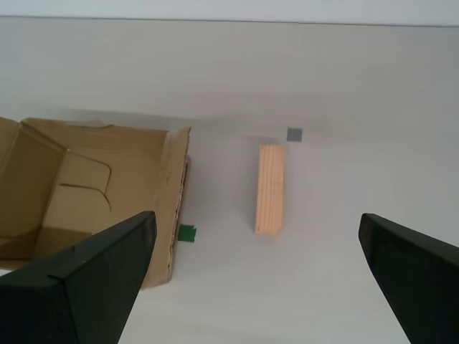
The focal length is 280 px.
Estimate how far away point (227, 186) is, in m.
0.46
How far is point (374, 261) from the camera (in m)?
0.10
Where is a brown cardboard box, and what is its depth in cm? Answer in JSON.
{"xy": [75, 178], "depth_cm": 47.0}
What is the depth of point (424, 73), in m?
0.49
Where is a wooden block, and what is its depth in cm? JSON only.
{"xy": [271, 168], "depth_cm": 39.3}
